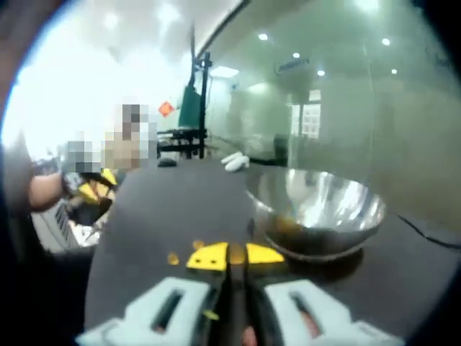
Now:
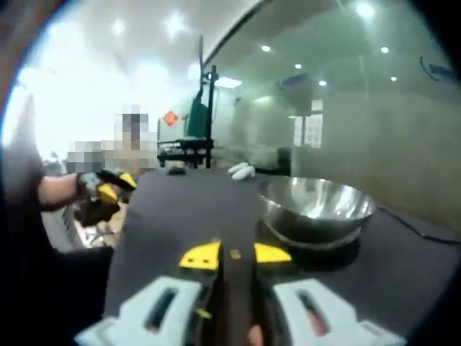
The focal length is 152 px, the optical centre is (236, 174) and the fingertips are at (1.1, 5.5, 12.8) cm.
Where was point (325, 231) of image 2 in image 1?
[327, 242]
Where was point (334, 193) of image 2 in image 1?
[337, 189]
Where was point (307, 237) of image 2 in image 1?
[307, 248]
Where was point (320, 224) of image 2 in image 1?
[320, 235]
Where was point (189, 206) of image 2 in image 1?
[177, 203]
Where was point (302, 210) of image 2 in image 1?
[300, 207]
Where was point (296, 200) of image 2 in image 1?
[292, 196]
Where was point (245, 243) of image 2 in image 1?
[237, 243]
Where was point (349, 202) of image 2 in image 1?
[355, 201]
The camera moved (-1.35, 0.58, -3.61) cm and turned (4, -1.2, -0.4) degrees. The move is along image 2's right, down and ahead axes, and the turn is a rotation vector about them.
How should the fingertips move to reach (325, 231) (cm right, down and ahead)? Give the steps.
In image 1: (327, 242)
Lens distortion: too large to triangulate
Depth ≈ 13.4 cm
Right of the camera ≈ 9.4 cm
Down from the camera ≈ 6.1 cm
From the fingertips = (right, down, depth) - fingertips = (9.4, 6.1, 13.4) - (1.1, 5.5, 12.8) = (8.3, 0.6, 0.6) cm
Would closing now pinch that exact spot? no
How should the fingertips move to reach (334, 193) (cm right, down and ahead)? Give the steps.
In image 1: (337, 189)
Lens distortion: too large to triangulate
Depth ≈ 26.2 cm
Right of the camera ≈ 19.9 cm
Down from the camera ≈ 3.9 cm
From the fingertips = (right, down, depth) - fingertips = (19.9, 3.9, 26.2) - (1.1, 5.5, 12.8) = (18.8, -1.6, 13.4) cm
Would closing now pinch that exact spot? no
